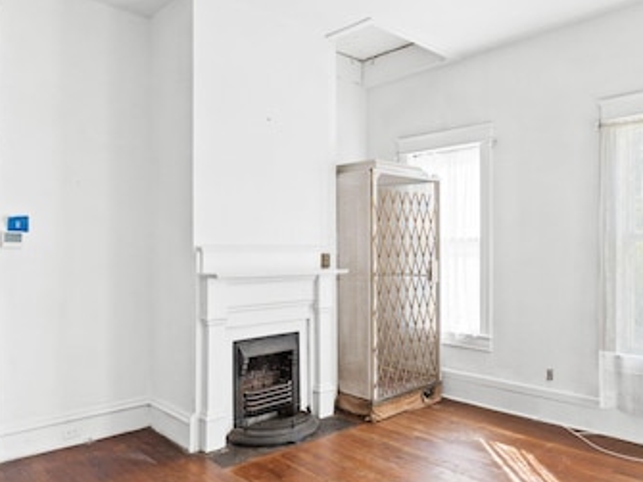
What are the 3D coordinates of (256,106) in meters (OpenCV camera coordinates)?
(-0.46, -0.97, 4.16)

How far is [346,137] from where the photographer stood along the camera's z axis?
567 cm

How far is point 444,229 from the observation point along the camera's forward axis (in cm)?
515

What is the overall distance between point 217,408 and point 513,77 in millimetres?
3466

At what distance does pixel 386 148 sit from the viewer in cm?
561

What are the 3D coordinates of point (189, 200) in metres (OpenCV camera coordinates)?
(-0.88, -0.26, 3.84)

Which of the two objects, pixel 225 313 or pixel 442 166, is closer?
pixel 225 313

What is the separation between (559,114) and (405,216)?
1.47 m

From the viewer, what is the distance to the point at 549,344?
426 cm

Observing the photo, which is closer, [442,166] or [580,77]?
[580,77]

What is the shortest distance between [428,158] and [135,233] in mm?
2725

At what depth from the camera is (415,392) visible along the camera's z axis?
15.3 feet

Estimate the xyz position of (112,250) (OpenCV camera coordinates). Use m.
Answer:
(-1.51, 0.08, 4.17)

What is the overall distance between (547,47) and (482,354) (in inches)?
101

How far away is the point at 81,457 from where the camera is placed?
3666 mm

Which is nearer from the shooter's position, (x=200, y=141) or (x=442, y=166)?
(x=200, y=141)

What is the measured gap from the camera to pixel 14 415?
370cm

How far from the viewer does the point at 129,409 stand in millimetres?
4160

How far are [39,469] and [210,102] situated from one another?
2578 millimetres

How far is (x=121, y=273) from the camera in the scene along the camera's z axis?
13.8 feet

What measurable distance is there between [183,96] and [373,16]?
1.54m
